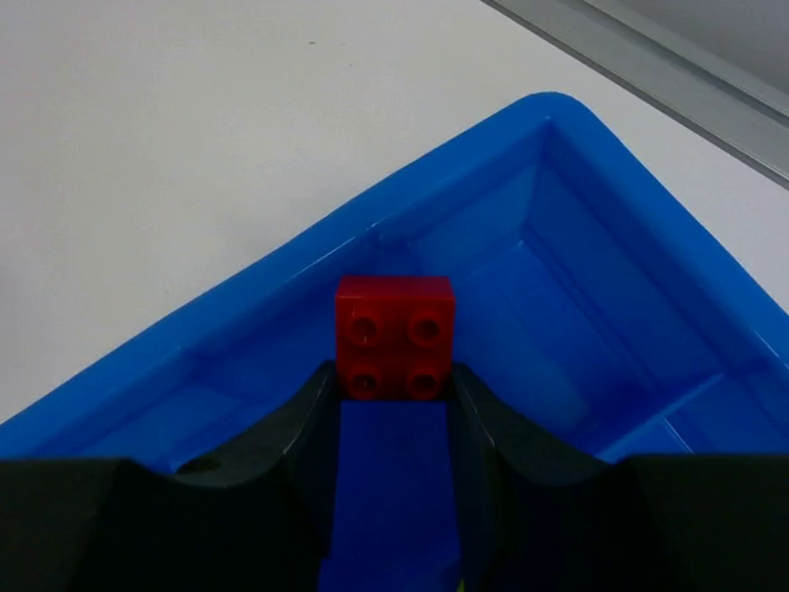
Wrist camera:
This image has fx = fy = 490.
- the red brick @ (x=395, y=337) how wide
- ~3.2cm
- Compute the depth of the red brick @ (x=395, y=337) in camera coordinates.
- ~13.0cm
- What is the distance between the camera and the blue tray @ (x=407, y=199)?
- ~13.4cm
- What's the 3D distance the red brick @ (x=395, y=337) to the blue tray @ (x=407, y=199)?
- ~3.8cm
